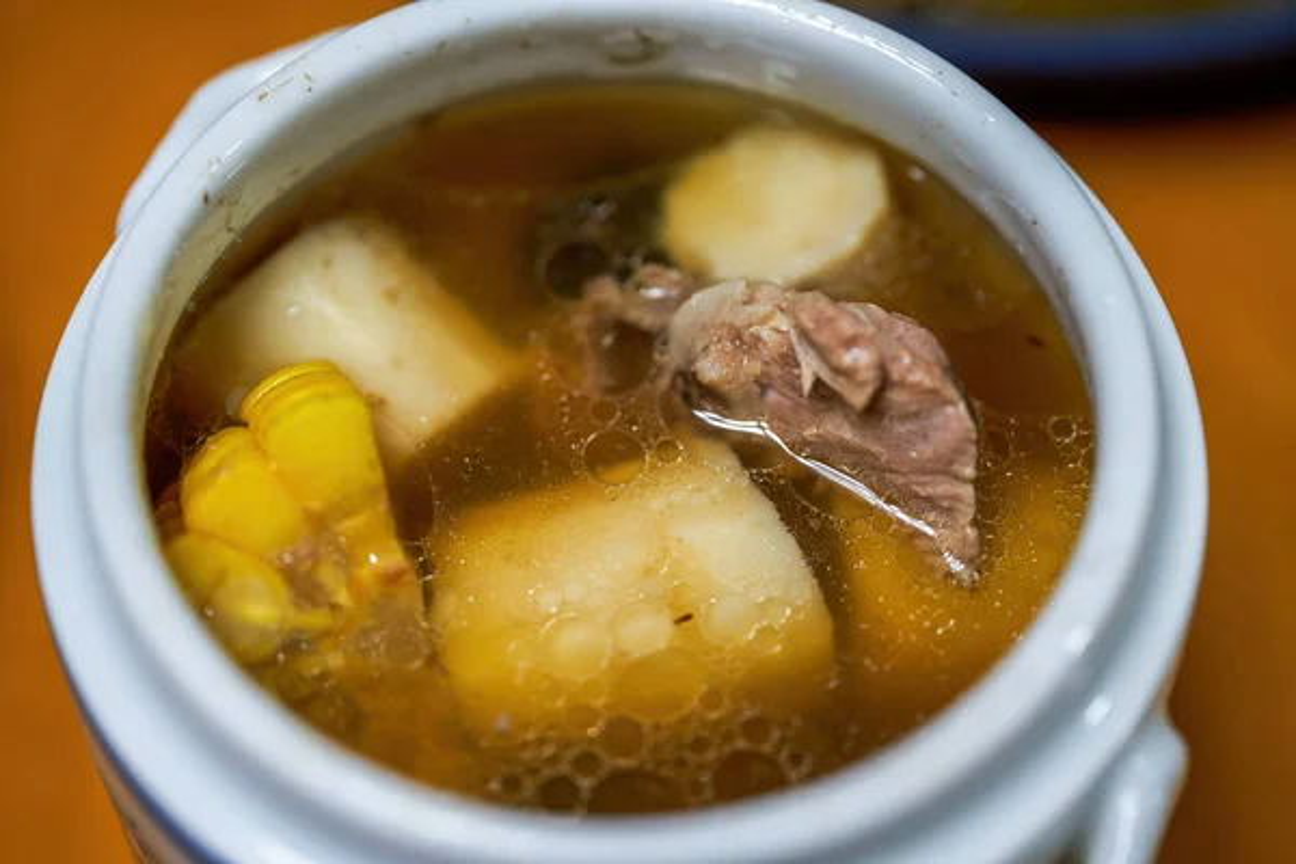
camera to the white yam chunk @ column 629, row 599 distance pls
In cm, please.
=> approximately 21.0cm
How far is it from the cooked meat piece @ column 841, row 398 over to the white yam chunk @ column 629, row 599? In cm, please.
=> approximately 2.9cm
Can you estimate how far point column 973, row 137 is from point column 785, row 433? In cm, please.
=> approximately 3.6cm
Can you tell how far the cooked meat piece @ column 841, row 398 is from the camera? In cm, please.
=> approximately 21.4cm
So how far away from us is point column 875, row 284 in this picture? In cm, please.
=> approximately 23.8cm
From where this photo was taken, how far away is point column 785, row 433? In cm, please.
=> approximately 22.5cm
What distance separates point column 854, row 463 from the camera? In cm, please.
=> approximately 22.1cm
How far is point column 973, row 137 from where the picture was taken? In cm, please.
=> approximately 21.7cm
